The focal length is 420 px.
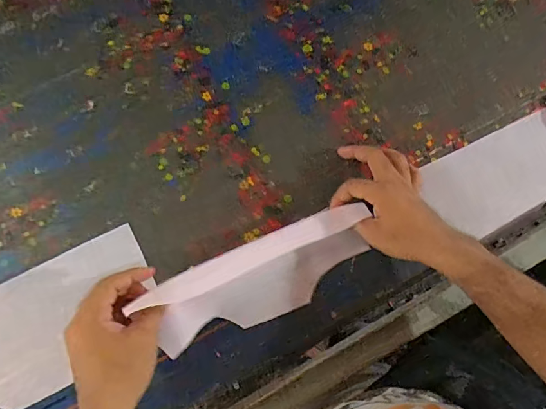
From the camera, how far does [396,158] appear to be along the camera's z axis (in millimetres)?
495

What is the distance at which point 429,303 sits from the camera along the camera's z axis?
0.507 metres

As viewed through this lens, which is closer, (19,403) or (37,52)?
(19,403)

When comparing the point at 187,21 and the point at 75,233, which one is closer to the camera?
the point at 75,233

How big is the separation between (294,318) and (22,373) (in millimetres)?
308

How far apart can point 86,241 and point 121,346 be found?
0.575 ft

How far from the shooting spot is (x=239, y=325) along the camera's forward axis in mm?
503

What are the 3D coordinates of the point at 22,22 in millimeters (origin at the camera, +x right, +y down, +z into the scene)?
(-340, -249, 610)

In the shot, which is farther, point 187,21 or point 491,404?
point 187,21

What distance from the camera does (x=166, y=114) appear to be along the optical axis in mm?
564

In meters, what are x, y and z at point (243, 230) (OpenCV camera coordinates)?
(-0.035, 0.032, 0.529)

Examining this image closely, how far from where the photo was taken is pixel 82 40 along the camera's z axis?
1.964ft

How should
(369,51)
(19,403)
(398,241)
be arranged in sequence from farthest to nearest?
1. (369,51)
2. (19,403)
3. (398,241)

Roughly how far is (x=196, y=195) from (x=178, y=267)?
90 mm

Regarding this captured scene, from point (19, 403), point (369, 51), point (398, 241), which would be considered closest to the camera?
point (398, 241)

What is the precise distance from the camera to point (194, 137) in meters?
0.557

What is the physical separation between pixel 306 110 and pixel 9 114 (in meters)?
0.384

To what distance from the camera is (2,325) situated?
0.501 meters

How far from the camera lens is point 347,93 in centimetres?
56.8

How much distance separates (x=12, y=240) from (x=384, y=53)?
533 mm

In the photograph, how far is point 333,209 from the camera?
1.597 ft

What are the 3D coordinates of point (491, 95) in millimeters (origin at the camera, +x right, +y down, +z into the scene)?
(301, -151, 560)

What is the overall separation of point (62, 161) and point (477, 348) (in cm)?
57.5
